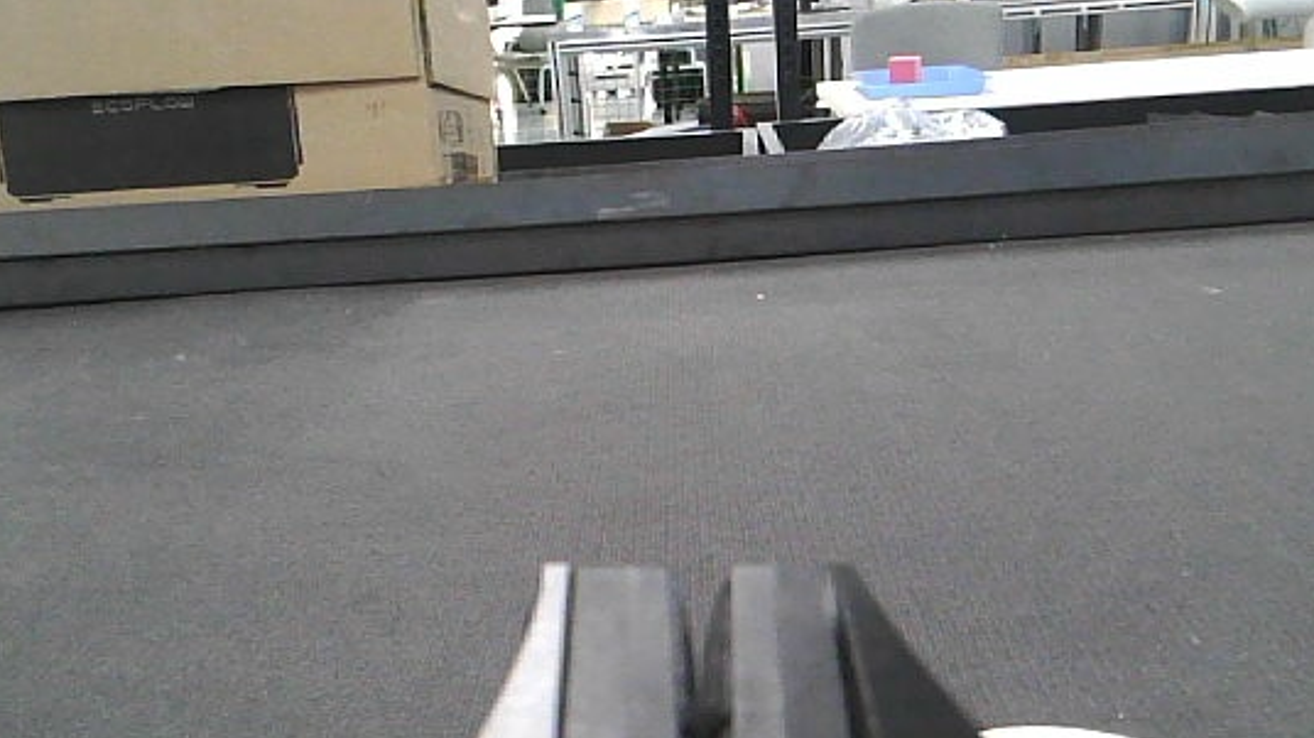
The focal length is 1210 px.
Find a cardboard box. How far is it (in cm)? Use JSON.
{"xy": [319, 138], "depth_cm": 98.0}
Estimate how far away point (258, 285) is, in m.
0.991
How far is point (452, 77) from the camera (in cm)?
103.3
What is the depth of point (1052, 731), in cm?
35.3
